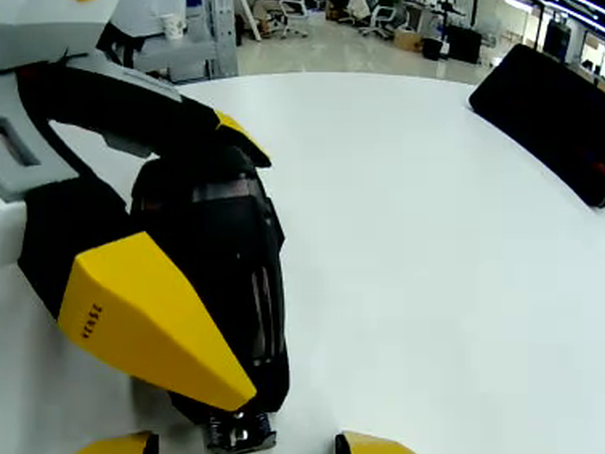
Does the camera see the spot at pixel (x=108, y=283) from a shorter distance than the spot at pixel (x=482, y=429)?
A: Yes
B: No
A
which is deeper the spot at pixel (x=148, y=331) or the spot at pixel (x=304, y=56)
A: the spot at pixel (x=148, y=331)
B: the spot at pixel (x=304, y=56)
B
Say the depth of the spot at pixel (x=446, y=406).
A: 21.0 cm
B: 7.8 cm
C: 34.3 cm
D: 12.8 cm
D
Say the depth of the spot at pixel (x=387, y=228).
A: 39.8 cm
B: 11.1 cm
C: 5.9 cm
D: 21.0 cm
D
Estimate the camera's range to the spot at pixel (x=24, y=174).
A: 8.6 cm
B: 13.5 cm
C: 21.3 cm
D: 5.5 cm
D
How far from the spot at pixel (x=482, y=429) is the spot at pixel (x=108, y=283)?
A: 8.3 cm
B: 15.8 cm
B
